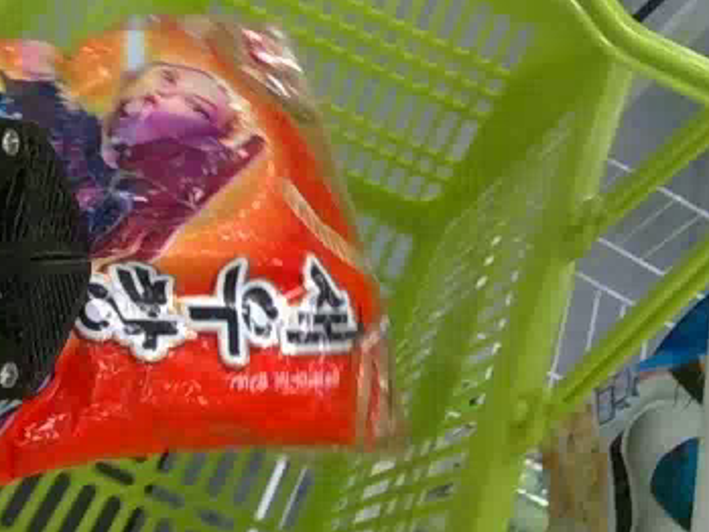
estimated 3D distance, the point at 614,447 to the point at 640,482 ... 3.0 cm
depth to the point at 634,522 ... 45.3 cm
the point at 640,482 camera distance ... 46.0 cm
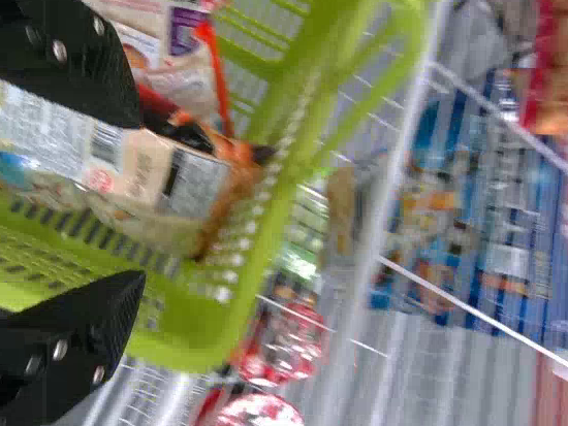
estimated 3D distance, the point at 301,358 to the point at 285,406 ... 6.5 cm
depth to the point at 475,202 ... 39.0 cm
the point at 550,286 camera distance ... 34.5 cm
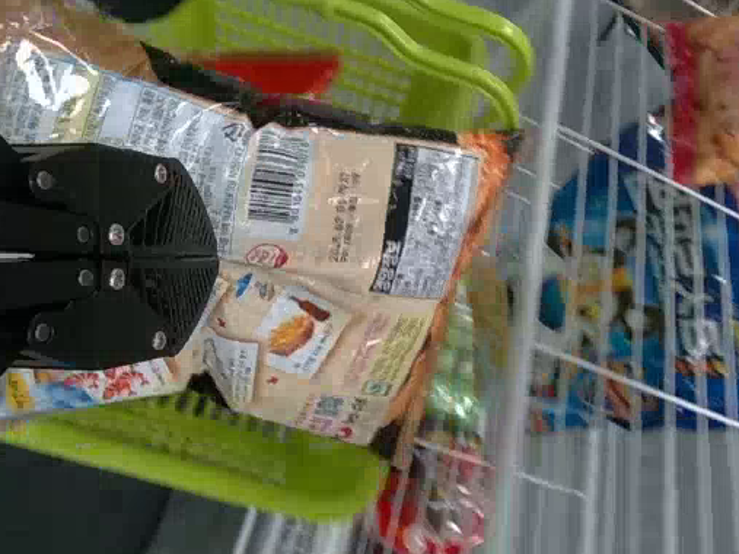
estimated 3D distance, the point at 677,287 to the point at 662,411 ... 9.6 cm
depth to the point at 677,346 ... 41.5 cm
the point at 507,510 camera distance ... 25.8 cm
